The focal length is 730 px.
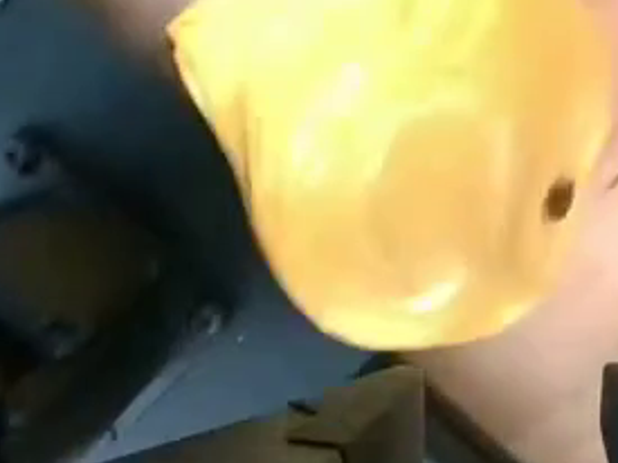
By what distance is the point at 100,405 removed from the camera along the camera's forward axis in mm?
145

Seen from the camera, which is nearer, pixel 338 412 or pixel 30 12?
pixel 338 412

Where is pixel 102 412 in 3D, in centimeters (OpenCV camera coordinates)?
(-3.9, 3.5, 14.6)

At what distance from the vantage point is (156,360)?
0.525 ft

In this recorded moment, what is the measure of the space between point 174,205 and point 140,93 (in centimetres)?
2.4

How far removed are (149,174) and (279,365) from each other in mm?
51

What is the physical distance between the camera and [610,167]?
0.518 ft

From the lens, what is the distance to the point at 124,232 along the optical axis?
6.34 inches

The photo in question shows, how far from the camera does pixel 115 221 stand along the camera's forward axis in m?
0.162

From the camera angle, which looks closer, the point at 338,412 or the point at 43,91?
the point at 338,412

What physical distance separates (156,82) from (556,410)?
130 mm

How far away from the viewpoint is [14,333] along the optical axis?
0.455 feet

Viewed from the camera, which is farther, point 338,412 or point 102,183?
point 102,183

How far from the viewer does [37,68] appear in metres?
0.165

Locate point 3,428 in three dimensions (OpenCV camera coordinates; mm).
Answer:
(-50, 33, 129)

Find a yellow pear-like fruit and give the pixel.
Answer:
(389, 135)

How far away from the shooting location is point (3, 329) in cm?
13.9
